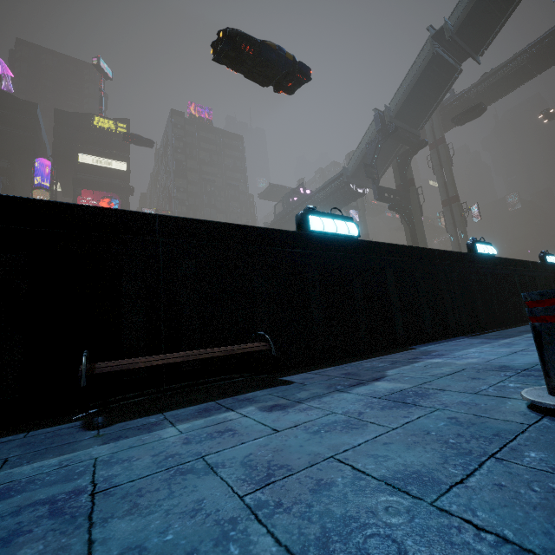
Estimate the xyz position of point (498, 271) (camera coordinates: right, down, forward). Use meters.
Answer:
(6.09, -0.16, 7.66)

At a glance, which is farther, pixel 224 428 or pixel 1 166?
pixel 1 166

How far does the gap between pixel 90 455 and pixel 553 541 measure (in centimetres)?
182

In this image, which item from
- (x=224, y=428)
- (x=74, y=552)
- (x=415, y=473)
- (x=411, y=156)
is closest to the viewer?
(x=74, y=552)

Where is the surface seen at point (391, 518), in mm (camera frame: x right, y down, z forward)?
(316, 667, 770)

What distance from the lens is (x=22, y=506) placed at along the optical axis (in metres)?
1.02

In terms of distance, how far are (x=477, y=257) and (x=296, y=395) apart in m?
7.57

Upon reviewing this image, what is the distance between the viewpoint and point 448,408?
1.60 m

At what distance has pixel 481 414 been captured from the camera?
1.46 m

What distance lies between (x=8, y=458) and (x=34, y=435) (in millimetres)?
422

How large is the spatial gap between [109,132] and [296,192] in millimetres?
39462

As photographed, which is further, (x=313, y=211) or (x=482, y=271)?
(x=482, y=271)

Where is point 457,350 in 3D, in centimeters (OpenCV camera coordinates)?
(251, 102, 387)

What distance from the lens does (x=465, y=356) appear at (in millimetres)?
3301

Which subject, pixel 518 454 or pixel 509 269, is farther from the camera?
pixel 509 269

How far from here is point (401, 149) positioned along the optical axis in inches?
1304

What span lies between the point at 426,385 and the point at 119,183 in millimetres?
62000

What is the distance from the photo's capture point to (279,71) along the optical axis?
12.4m

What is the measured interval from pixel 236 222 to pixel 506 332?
60762 mm

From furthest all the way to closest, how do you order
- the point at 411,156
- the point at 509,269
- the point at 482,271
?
the point at 411,156
the point at 509,269
the point at 482,271

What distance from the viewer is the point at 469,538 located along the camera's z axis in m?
0.67

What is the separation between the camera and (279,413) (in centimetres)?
183

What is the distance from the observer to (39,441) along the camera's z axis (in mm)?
1748
